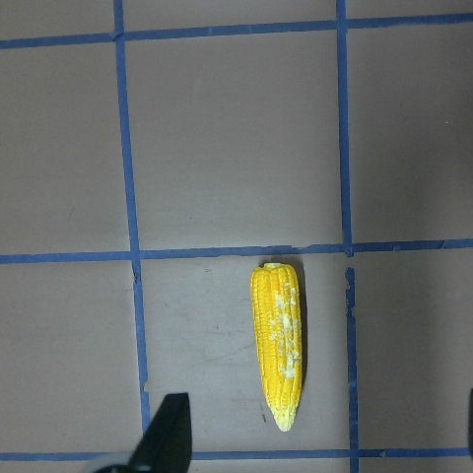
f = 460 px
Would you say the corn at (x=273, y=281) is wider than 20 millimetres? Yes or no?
Yes.
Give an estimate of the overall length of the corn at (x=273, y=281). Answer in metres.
Approximately 0.184 metres.
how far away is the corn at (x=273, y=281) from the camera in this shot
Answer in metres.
Approximately 0.474 metres.
